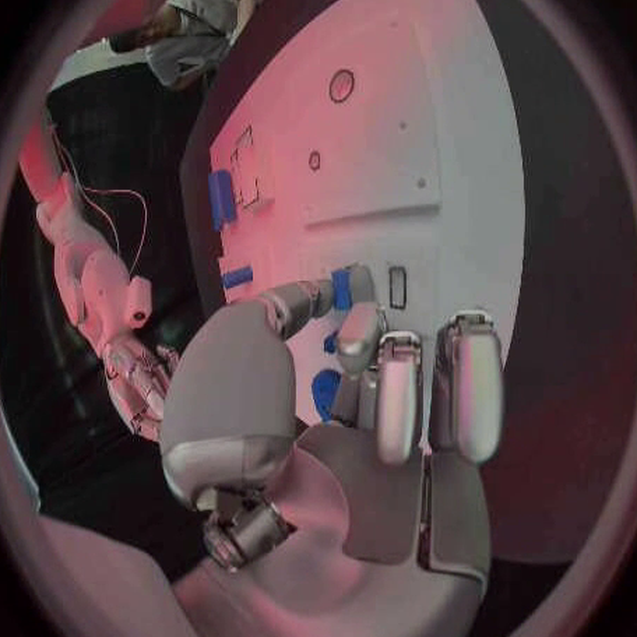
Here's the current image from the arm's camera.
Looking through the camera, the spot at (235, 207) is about 0.240m away.
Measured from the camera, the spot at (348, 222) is 0.135m away.
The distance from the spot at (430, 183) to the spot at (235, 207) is 0.249m.
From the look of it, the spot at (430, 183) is 0.086m from the camera.
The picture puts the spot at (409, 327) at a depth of 0.122m.
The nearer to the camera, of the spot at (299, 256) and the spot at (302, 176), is the spot at (302, 176).
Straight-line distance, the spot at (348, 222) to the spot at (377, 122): 0.062m.
